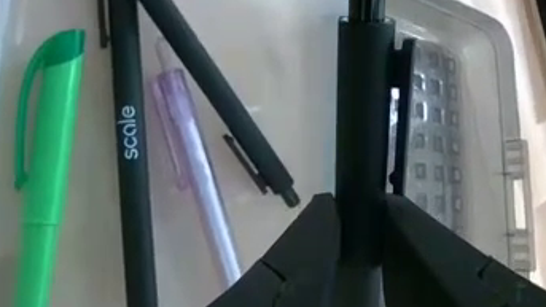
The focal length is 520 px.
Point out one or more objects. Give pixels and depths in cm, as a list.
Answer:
- purple pen (196, 161): 20.4 cm
- green pen (42, 169): 16.6 cm

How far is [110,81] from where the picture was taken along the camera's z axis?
0.193 metres

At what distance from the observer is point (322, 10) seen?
25.6cm

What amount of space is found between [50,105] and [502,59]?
0.255 metres

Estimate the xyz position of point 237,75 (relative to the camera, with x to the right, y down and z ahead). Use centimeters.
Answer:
(-1.4, -3.4, 22.5)

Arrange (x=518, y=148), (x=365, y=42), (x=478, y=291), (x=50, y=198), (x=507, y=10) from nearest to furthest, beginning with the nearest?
(x=478, y=291) < (x=365, y=42) < (x=50, y=198) < (x=518, y=148) < (x=507, y=10)

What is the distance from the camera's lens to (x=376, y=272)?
0.332ft

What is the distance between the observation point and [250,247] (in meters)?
0.220

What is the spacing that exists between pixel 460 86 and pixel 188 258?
0.201m

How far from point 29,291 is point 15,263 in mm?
13

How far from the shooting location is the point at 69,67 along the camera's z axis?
0.170m

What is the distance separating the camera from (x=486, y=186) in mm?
300

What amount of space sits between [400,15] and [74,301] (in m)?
0.213

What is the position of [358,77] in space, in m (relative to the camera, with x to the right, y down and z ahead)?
(0.016, -0.014, 0.096)

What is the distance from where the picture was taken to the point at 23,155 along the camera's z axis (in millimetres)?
174

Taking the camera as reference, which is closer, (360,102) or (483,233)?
(360,102)

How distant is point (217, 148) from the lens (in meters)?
0.215

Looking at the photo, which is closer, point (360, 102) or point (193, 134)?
point (360, 102)
